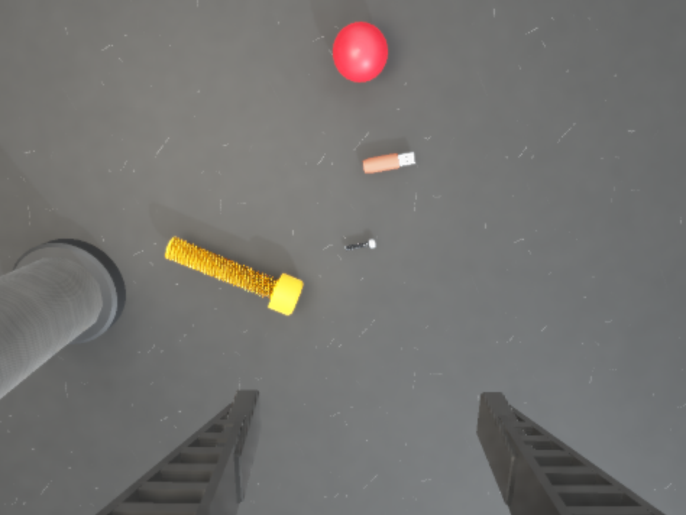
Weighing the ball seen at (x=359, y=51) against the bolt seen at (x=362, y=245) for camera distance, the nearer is the ball.
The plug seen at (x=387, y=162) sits 39.8 centimeters from the camera.
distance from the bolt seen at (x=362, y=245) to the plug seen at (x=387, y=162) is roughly 7.0 centimeters
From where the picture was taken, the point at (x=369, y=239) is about 42.0 centimeters away.
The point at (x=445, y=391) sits 45.7 centimeters from the camera.
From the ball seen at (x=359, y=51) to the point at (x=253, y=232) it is 16.6 centimeters.
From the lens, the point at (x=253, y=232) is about 42.4 centimeters away.
